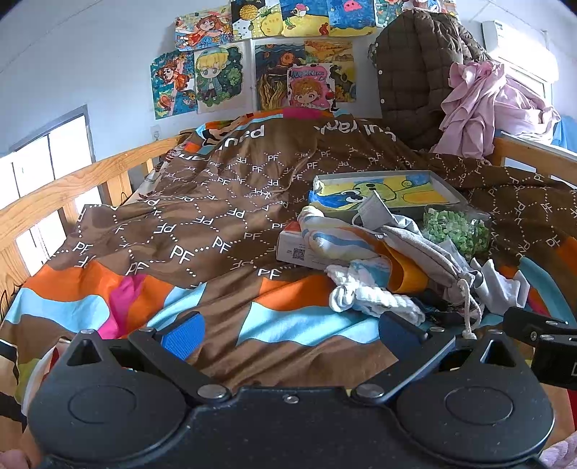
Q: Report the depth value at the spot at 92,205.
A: 38.3cm from the camera.
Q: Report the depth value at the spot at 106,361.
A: 6.2cm or so.
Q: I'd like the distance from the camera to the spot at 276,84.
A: Estimated at 122.0cm.
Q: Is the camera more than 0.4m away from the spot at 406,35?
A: yes
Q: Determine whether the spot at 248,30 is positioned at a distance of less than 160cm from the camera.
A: yes
